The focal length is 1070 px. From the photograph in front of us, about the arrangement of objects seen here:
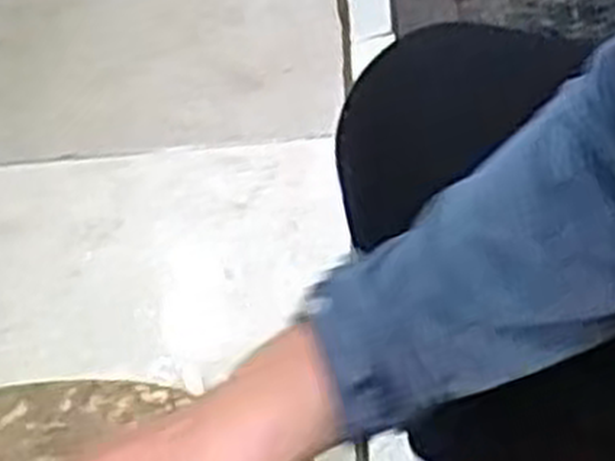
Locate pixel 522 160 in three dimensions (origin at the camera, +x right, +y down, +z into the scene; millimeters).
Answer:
(87, -29, 435)

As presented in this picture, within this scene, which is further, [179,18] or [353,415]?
[179,18]

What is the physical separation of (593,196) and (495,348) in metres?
0.070

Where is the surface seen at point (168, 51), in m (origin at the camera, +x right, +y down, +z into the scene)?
(-0.171, -0.221, 1.312)

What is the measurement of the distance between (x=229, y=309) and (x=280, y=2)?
0.559 metres

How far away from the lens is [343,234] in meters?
0.985

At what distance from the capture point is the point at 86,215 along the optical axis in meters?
1.062

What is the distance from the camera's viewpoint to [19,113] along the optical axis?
1.230 meters

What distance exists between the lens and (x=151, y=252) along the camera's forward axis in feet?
3.289

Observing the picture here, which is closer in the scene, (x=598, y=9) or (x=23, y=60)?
(x=23, y=60)

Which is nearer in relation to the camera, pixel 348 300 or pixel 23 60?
pixel 348 300

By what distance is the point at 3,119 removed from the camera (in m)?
1.229

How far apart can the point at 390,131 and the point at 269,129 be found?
571 mm

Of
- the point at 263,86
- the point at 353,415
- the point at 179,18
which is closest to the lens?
the point at 353,415

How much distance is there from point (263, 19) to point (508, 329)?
3.220 feet

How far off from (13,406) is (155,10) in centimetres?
85.8

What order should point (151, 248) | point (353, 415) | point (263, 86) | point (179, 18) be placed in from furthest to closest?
point (179, 18) > point (263, 86) > point (151, 248) > point (353, 415)

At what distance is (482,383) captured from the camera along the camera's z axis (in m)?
0.430

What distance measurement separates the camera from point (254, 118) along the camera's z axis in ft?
3.889

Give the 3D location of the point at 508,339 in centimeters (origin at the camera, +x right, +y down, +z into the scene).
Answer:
(7.8, 4.2, 41.8)

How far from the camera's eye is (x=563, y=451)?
0.721 m

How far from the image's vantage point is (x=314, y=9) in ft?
4.432

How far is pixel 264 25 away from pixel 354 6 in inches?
4.49
